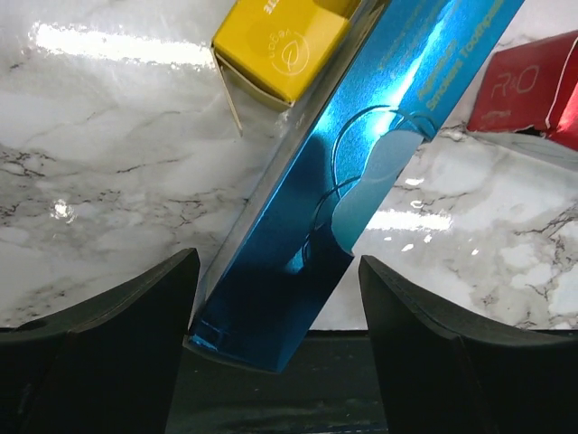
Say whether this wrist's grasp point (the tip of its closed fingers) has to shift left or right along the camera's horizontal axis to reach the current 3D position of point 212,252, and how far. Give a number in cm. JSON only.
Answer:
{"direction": "left", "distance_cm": 3.1}

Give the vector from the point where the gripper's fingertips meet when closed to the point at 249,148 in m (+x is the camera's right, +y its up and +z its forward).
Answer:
(-0.012, 0.051, 0.009)

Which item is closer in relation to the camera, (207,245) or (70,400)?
(70,400)

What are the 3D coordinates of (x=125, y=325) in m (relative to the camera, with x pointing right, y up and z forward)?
(-0.042, -0.026, 0.089)

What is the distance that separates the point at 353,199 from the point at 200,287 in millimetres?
83

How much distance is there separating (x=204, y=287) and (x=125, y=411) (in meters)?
0.06

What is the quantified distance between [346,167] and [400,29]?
46mm

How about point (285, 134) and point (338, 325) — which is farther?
point (338, 325)

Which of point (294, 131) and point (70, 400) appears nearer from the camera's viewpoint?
point (70, 400)

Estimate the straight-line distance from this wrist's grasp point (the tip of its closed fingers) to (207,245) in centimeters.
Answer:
3.8

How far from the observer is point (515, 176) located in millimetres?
188

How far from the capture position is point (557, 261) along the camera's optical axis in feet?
0.68

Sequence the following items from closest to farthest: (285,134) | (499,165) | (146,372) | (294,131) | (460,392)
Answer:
(460,392), (146,372), (294,131), (285,134), (499,165)

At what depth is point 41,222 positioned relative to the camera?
0.490ft

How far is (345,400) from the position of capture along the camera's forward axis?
20.3 centimetres

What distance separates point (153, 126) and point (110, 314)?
88 millimetres

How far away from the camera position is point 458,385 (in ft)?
0.20

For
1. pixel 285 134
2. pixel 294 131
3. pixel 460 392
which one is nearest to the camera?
pixel 460 392

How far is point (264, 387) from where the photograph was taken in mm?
191

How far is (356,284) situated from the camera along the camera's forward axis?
186 millimetres

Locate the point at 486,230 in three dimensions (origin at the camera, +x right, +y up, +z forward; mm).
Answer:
(107, -5, 193)

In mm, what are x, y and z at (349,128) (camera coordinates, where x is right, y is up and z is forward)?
(19, 30, 115)

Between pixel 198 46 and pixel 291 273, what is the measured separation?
0.10 meters

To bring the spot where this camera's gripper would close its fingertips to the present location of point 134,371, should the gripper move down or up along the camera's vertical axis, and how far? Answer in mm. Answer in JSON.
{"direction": "down", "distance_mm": 21}

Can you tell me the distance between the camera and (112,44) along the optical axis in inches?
5.42

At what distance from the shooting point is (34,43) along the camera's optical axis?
0.13 metres

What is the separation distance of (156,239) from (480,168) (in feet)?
0.54
